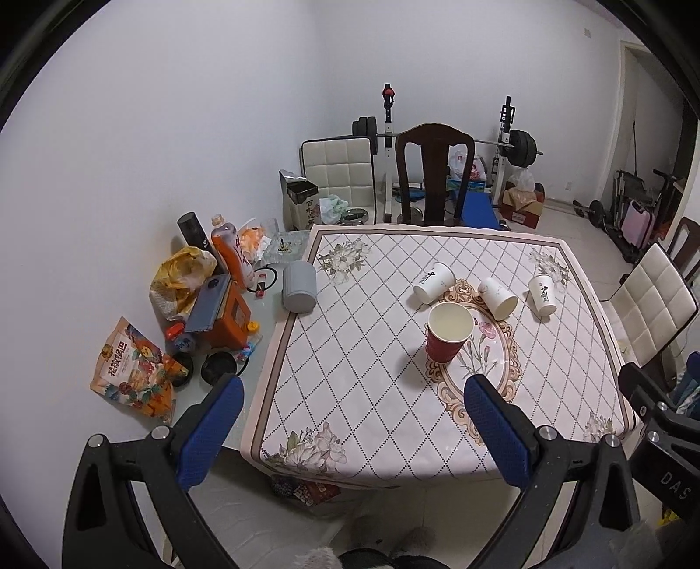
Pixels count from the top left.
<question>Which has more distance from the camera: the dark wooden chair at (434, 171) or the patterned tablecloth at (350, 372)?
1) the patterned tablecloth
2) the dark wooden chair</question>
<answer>2) the dark wooden chair</answer>
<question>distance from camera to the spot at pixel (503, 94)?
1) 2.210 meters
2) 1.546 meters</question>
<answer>2) 1.546 meters</answer>
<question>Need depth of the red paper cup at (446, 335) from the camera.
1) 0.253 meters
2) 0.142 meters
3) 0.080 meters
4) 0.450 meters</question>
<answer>4) 0.450 meters</answer>
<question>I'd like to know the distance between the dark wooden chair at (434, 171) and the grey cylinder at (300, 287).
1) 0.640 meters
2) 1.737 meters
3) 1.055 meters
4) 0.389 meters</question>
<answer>3) 1.055 meters</answer>
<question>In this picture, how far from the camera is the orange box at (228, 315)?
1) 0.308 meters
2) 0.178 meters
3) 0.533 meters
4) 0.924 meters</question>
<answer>3) 0.533 meters</answer>
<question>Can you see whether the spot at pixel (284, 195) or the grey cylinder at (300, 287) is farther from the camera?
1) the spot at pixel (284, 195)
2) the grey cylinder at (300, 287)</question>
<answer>1) the spot at pixel (284, 195)</answer>
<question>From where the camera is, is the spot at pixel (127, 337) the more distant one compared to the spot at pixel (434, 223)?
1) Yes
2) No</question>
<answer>2) No</answer>
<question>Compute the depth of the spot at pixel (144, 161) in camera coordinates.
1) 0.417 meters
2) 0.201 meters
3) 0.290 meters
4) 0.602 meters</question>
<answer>1) 0.417 meters</answer>
